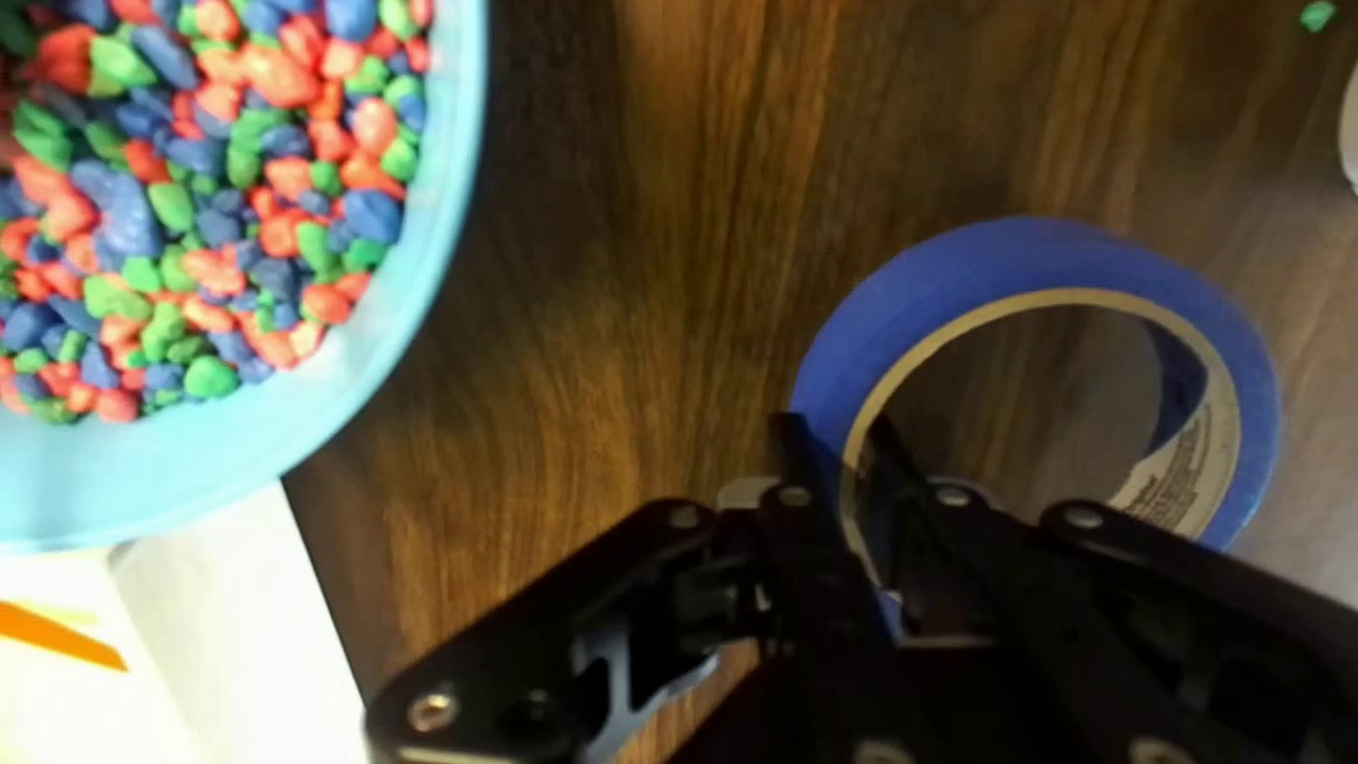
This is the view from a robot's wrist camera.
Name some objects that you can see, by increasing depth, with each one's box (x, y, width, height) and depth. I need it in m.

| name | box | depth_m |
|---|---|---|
| small green pebble | [89, 36, 69, 51] | 0.114 |
| small green pebble | [344, 55, 45, 39] | 0.115 |
| small green pebble | [13, 99, 55, 36] | 0.118 |
| small green pebble | [13, 126, 59, 47] | 0.119 |
| small green pebble | [311, 160, 34, 37] | 0.119 |
| small green pebble | [226, 143, 36, 46] | 0.120 |
| small green pebble | [381, 139, 37, 44] | 0.120 |
| small green pebble | [147, 183, 47, 48] | 0.121 |
| small green pebble | [343, 238, 44, 35] | 0.125 |
| small green pebble | [121, 257, 41, 36] | 0.126 |
| small green pebble | [159, 250, 38, 43] | 0.127 |
| light blue bowl | [0, 0, 488, 553] | 0.134 |
| small green pebble | [166, 335, 43, 30] | 0.135 |
| small green pebble | [56, 330, 32, 33] | 0.136 |
| small green pebble | [184, 355, 56, 44] | 0.137 |
| small green pebble | [29, 398, 51, 26] | 0.140 |

